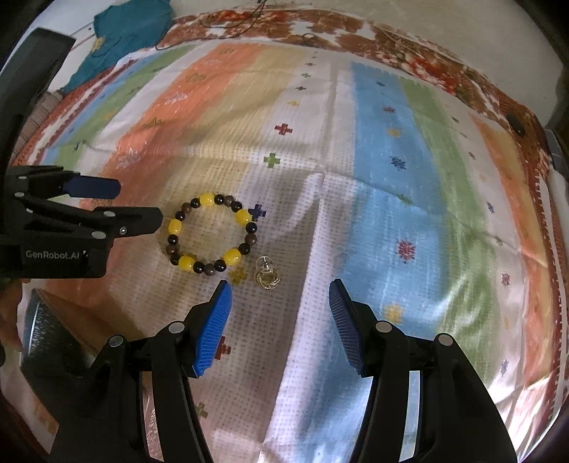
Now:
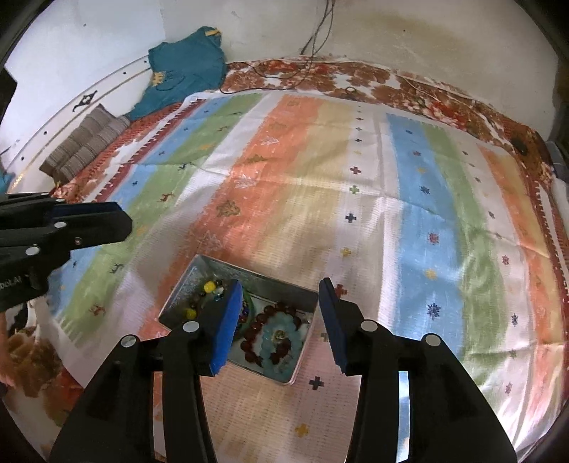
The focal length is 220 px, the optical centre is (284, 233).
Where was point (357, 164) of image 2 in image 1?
[288, 120]
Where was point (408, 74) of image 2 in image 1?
[386, 27]
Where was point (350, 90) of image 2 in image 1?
[308, 36]
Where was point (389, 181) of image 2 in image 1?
[337, 146]
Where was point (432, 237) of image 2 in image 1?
[404, 249]
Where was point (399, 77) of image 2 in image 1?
[375, 27]
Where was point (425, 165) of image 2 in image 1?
[400, 126]
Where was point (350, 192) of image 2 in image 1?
[265, 165]
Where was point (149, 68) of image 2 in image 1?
[93, 35]
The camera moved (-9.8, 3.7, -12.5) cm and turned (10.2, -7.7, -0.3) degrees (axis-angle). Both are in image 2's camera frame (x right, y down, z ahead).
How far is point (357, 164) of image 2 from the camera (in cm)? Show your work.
In image 1: (288, 120)
Lens distortion: too large to triangulate
Depth by eye ≈ 38.5 cm
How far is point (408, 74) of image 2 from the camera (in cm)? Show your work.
In image 1: (386, 27)
Lens distortion: too large to triangulate
Depth by eye ≈ 61.2 cm
